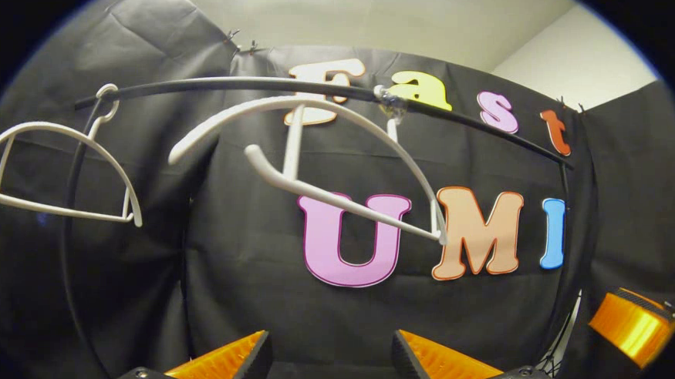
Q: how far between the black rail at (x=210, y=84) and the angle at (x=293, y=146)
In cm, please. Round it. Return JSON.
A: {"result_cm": 18}
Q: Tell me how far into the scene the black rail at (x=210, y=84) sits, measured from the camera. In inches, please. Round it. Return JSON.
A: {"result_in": 9}
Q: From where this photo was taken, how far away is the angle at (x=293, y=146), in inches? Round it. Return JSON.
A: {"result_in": 5}
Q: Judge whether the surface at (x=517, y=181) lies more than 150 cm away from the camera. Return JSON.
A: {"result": false}
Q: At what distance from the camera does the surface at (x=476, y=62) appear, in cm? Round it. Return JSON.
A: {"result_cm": 186}
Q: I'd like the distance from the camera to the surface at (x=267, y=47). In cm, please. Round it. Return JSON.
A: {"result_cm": 94}
